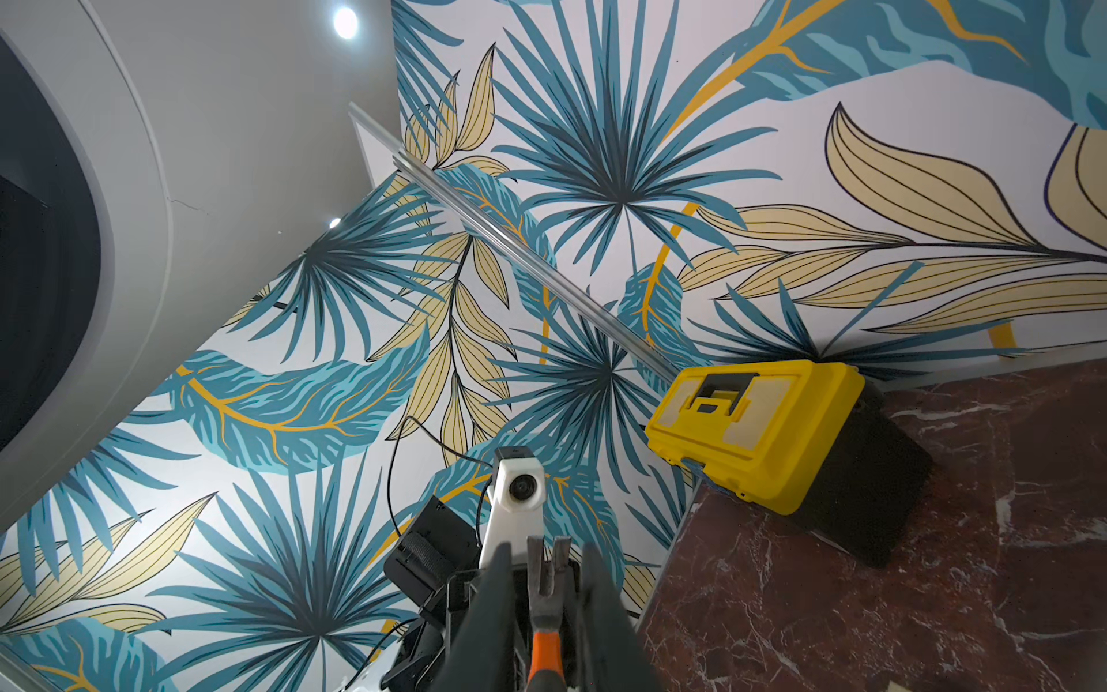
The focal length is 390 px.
Q: Edge to edge, how wide is the yellow toolbox, in cm? A rough figure will do. Return JSON.
A: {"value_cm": 17}
Q: How far is the yellow toolbox from me, looking through this camera, in cm? A rough figure will do. Return JSON.
A: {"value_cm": 42}
